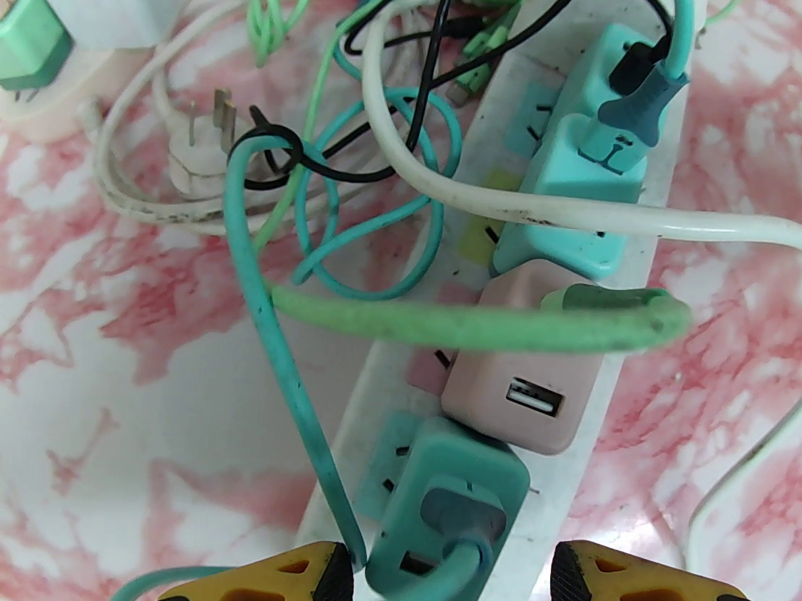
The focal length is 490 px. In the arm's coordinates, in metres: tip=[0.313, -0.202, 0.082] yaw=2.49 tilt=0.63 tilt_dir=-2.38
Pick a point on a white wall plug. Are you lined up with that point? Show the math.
White wall plug: at (199, 161)
Where the gripper would land if lowered vertically: (422, 546)
Gap right in the picture ≈ -0.073 m
Gap up in the picture ≈ 0.109 m
Picture right, in the arm's axes = (cos(yaw), sin(yaw)) = (cos(2.49), sin(2.49)) = (-0.795, 0.606)
Picture up, in the arm's axes = (-sin(yaw), cos(yaw)) = (-0.606, -0.795)
Move = gap right * picture right + gap up * picture up = -0.073 * (-0.795, 0.606) + 0.109 * (-0.606, -0.795) = (-0.008, -0.131) m
Target = tip + move = (0.313, -0.202) + (-0.008, -0.131) = (0.305, -0.333) m
Length of the move = sqrt((-0.008)^2 + (-0.131)^2) = 0.131 m
Lined up (within 0.02 m)? 0.131 >= 0.02, so no
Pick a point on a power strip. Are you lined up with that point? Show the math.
Power strip: at (554, 482)
Where the gripper would land if lowered vertically: (422, 546)
Gap right in the picture ≈ 0.047 m
Gap up in the picture ≈ 0.003 m
Picture right, in the arm's axes = (cos(yaw), sin(yaw)) = (cos(2.49), sin(2.49)) = (-0.795, 0.606)
Picture up, in the arm's axes = (-sin(yaw), cos(yaw)) = (-0.606, -0.795)
Move = gap right * picture right + gap up * picture up = 0.047 * (-0.795, 0.606) + 0.003 * (-0.606, -0.795) = (-0.039, 0.026) m
Target = tip + move = (0.313, -0.202) + (-0.039, 0.026) = (0.274, -0.176) m
Length of the move = sqrt((-0.039)^2 + 0.026^2) = 0.047 m
Lined up (within 0.02 m)? 0.047 >= 0.02, so no
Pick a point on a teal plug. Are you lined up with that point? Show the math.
Teal plug: at (465, 466)
Where the gripper would land if lowered vertically: (422, 546)
Gap right in the picture ≈ 0.009 m
Gap up in the picture ≈ 0.018 m
Picture right, in the arm's axes = (cos(yaw), sin(yaw)) = (cos(2.49), sin(2.49)) = (-0.795, 0.606)
Picture up, in the arm's axes = (-sin(yaw), cos(yaw)) = (-0.606, -0.795)
Move = gap right * picture right + gap up * picture up = 0.009 * (-0.795, 0.606) + 0.018 * (-0.606, -0.795) = (-0.018, -0.009) m
Target = tip + move = (0.313, -0.202) + (-0.018, -0.009) = (0.295, -0.211) m
Length of the move = sqrt((-0.018)^2 + (-0.009)^2) = 0.02012 m
Lined up (within 0.02 m)? 0.02012 >= 0.02, so no
